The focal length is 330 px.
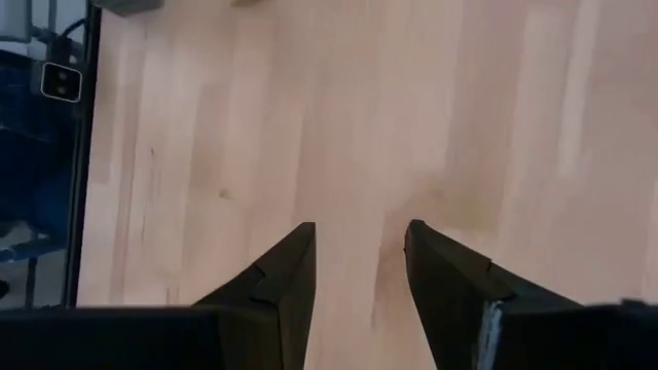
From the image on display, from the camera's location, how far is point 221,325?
1.42 inches

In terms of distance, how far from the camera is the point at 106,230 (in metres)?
0.449

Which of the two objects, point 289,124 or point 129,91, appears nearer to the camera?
point 289,124

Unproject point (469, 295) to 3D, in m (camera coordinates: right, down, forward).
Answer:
(0.028, 0.022, 0.065)

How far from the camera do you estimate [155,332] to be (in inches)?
1.32

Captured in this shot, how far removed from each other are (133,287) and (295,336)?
44.1 centimetres

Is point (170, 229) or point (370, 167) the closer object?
point (370, 167)

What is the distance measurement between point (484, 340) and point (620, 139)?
10.52 inches

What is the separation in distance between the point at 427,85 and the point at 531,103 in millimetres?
83

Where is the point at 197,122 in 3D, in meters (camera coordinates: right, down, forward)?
(-0.153, -0.073, 0.390)

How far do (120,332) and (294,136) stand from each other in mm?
316

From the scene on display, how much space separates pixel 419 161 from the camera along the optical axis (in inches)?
11.62

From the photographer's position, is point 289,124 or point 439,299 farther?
point 289,124

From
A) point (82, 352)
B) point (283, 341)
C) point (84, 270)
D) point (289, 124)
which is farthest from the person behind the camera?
point (84, 270)

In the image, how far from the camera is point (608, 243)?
0.798ft

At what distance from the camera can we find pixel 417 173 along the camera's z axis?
0.296m

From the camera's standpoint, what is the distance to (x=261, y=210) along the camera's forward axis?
14.01 inches

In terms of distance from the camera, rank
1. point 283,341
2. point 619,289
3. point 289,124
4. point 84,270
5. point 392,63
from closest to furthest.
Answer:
point 283,341 → point 619,289 → point 392,63 → point 289,124 → point 84,270

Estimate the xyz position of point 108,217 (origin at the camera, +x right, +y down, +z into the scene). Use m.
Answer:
(-0.298, 0.044, 0.447)

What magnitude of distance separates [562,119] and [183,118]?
38.5 cm

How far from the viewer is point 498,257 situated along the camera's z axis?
27.1 cm

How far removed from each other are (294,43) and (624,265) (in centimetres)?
34.0

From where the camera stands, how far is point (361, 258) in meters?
0.314
